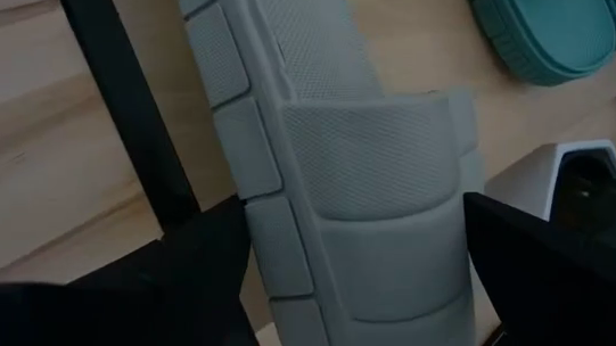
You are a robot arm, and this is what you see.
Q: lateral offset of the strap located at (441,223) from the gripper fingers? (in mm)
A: right 18 mm
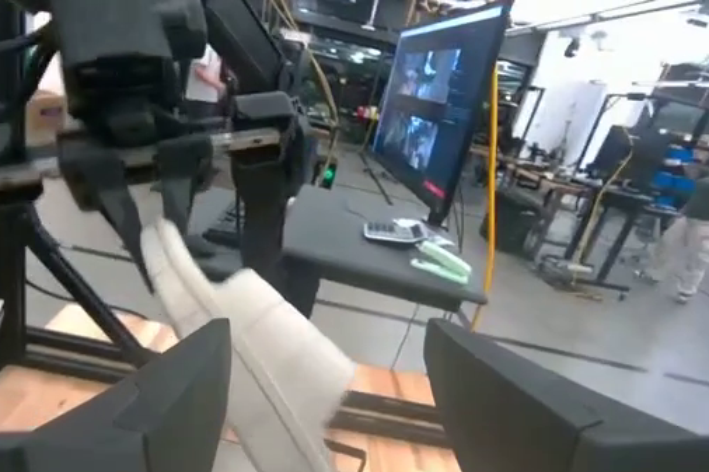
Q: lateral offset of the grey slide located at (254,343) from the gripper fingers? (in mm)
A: left 28 mm
